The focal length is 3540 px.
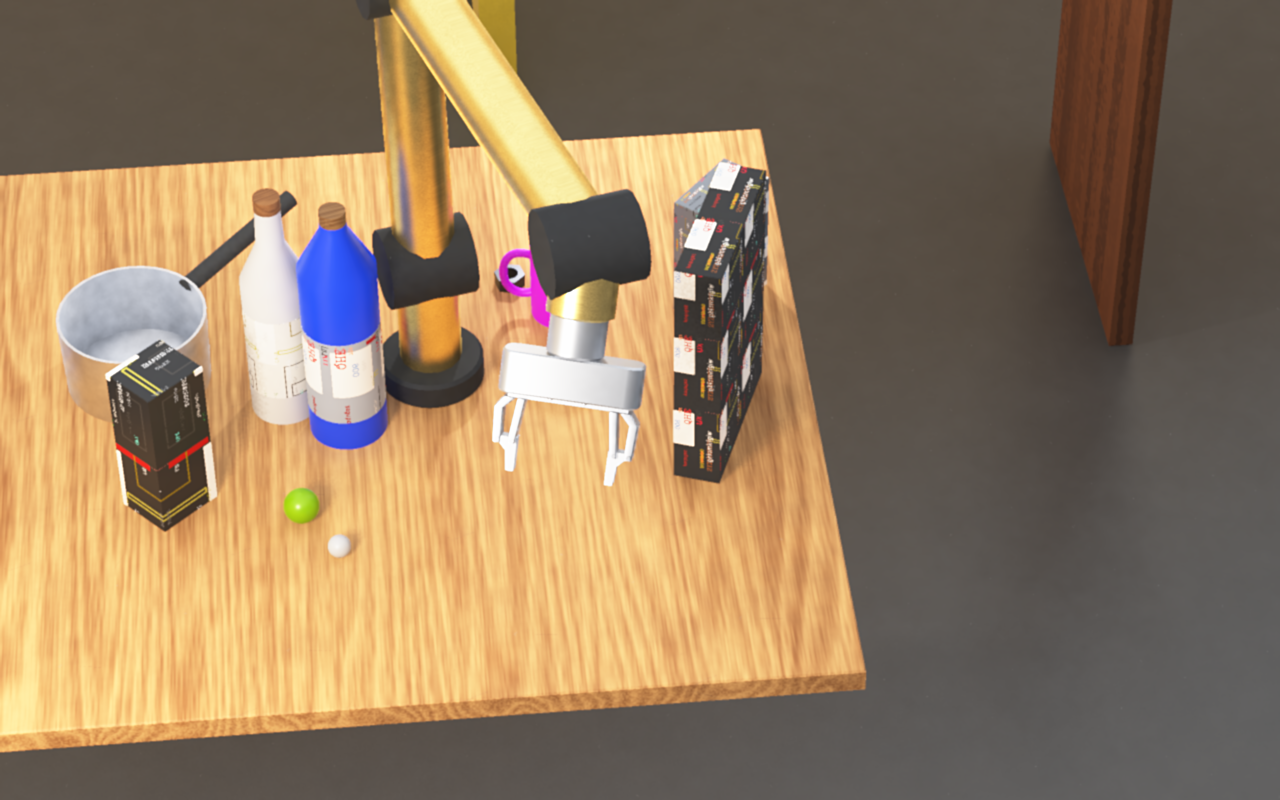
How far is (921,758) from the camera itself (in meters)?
4.619

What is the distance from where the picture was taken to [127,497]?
12.848ft

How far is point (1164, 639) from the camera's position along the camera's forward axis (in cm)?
477.7

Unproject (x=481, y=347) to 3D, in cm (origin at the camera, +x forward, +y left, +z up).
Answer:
(407.4, 18.2, 6.0)

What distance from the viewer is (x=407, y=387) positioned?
402.6cm

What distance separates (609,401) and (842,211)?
2.006 m

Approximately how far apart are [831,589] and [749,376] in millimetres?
308

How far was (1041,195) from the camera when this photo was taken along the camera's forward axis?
215.95 inches

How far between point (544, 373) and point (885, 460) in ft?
5.259

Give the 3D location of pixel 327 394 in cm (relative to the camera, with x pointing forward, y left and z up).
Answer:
(394.3, 34.8, 0.6)

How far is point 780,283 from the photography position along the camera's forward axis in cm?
420.6

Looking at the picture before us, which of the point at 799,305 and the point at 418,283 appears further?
the point at 799,305

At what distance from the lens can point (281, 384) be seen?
13.075 feet

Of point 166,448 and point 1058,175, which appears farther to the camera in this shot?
point 1058,175

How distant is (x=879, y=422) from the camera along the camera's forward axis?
510.1 cm

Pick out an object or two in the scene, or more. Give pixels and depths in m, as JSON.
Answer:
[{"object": "box", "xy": [718, 321], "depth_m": 3.790}, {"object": "bottle", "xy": [273, 318], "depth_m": 3.920}]

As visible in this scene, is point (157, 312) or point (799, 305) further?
point (799, 305)

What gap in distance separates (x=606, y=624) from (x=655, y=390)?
1.240ft
